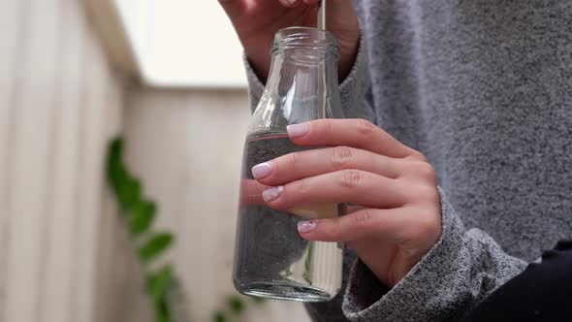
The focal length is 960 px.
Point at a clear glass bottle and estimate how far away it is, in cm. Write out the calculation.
Location: (270, 140)
Edges: (279, 297), (301, 27)
Span in pixels = √((301 - 279)² + (297 - 27)²) = 271 px
Actual span ≈ 15.3 cm
Depth = focal length · actual span / span in pixels = 960 · 15.3 / 271 = 54.2 cm
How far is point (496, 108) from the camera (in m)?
0.76
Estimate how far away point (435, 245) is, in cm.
54.1
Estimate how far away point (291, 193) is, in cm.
50.5
